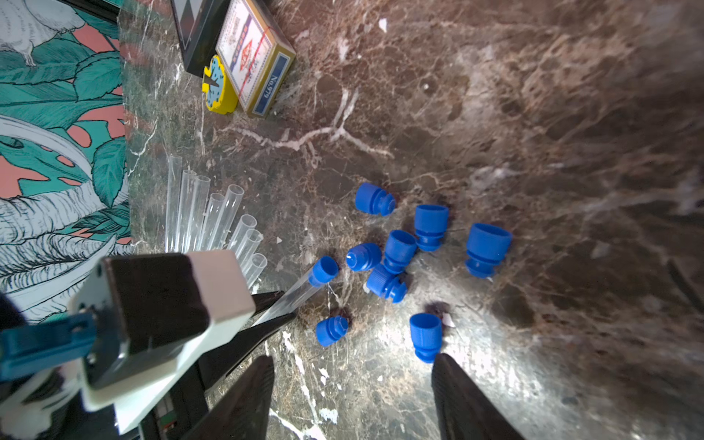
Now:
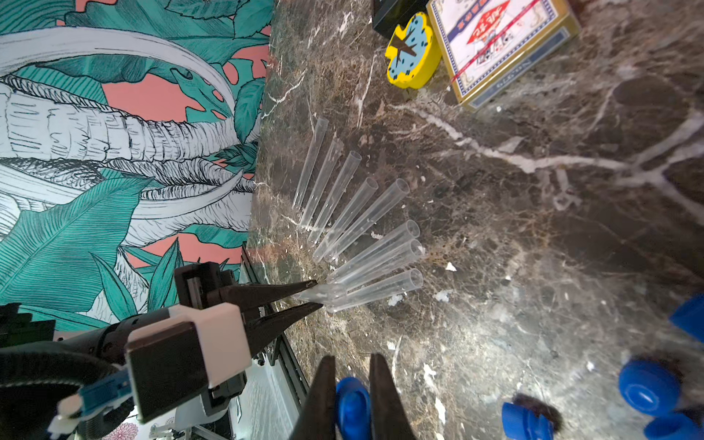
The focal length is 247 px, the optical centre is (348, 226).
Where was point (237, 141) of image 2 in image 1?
[101, 205]
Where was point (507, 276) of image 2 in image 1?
[305, 228]
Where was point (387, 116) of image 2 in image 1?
[219, 139]
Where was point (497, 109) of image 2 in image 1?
[274, 113]
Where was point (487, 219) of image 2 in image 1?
[287, 192]
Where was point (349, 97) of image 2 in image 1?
[192, 132]
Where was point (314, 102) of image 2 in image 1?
[168, 145]
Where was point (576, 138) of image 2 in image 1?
[310, 119]
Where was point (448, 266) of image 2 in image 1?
[277, 240]
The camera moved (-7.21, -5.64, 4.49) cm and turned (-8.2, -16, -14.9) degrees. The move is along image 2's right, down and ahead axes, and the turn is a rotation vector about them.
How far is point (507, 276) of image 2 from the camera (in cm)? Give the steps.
Same point in image 1: (305, 228)
Lens distortion: small
Corrected for the turn = (305, 228) rotated by (8.2, 16, 14.9) degrees = (379, 191)
Disparity in x = 379 - 507 = -128 px
Pixels from centre = 379 - 348 = 31 px
Depth = (focal length * move right - pixels from centre * move ahead) / disparity = (247 * (-7.21) - 31 * 4.49) / (-128) = (-1780.87 - 139.19) / (-128) = -1920.06 / (-128) = 15.0 cm
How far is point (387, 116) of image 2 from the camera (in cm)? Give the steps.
Same point in image 1: (219, 139)
Lens distortion: small, but non-square pixels can throw off triangulation
Estimated depth ~ 24.6 cm
